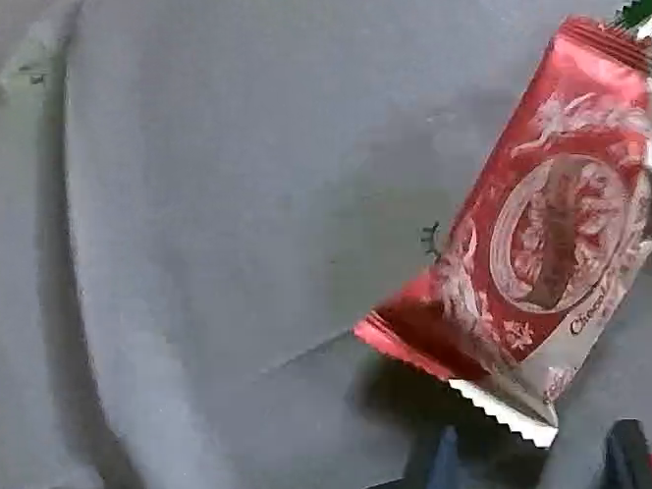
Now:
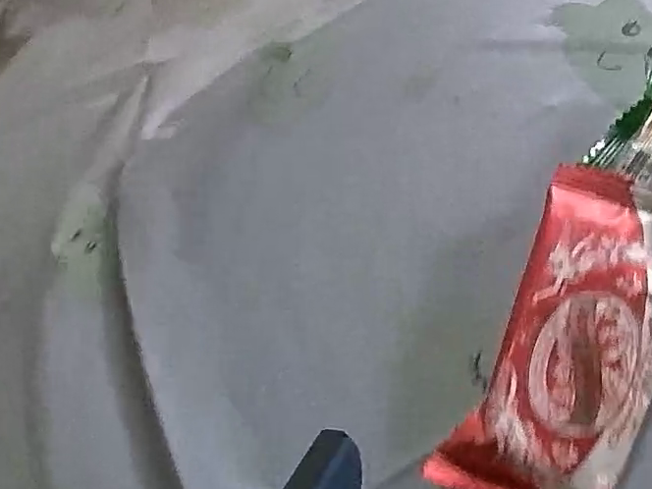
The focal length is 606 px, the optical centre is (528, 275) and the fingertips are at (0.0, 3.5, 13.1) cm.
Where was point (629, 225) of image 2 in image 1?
[636, 90]
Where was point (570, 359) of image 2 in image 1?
[542, 225]
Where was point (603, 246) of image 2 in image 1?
[601, 107]
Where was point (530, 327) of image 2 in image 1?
[503, 183]
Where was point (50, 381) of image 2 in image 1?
out of view
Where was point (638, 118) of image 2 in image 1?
[649, 7]
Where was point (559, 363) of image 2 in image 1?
[528, 228]
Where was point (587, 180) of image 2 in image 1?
[596, 36]
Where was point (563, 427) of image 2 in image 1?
[521, 302]
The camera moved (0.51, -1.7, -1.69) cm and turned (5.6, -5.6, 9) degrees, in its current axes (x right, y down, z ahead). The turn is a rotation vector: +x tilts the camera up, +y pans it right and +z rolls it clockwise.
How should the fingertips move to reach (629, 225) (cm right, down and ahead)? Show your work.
In image 1: (636, 90)
Lens distortion: small
Without the rotation = (636, 90) rotated by (-5.6, 5.6, -9) degrees = (669, 131)
Disparity in y = 131 - 225 = -94 px
Pixels from centre = 131 - 275 = -144 px
Depth = (focal length * move down - pixels from centre * move ahead) / disparity = (606 * (-1.7) - (-144) * (-1.69)) / (-94) = (-1030.2 - 243.36) / (-94) = -1273.56 / (-94) = 13.5 cm
Right of the camera = (x - centre x) * depth / focal length = (629 - 528) * 13.5 / 606 = 2.2 cm
Down from the camera = (y - centre y) * depth / focal length = (225 - 275) * 13.5 / 606 = -1.1 cm
From the fingertips = (right, down, depth) - fingertips = (2.2, -1.1, 13.5) - (0.0, 3.5, 13.1) = (2.2, -4.6, 0.4) cm
Would the fingertips close on that exact spot? no
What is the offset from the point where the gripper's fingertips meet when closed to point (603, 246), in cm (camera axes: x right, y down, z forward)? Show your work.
In image 1: (601, 107)
Lens distortion: small
Without the rotation = (601, 107) rotated by (-5.6, 5.6, -9) degrees = (637, 153)
Disparity in y = 153 - 246 = -93 px
Pixels from centre = 153 - 275 = -122 px
Depth = (focal length * move down - pixels from centre * move ahead) / disparity = (606 * (-1.7) - (-122) * (-1.69)) / (-93) = (-1030.2 - 206.18) / (-93) = -1236.38 / (-93) = 13.3 cm
Right of the camera = (x - centre x) * depth / focal length = (603 - 528) * 13.3 / 606 = 1.6 cm
Down from the camera = (y - centre y) * depth / focal length = (246 - 275) * 13.3 / 606 = -0.6 cm
From the fingertips = (right, down, depth) - fingertips = (1.6, -0.6, 13.3) - (0.0, 3.5, 13.1) = (1.6, -4.1, 0.2) cm
Would the fingertips close on that exact spot? no
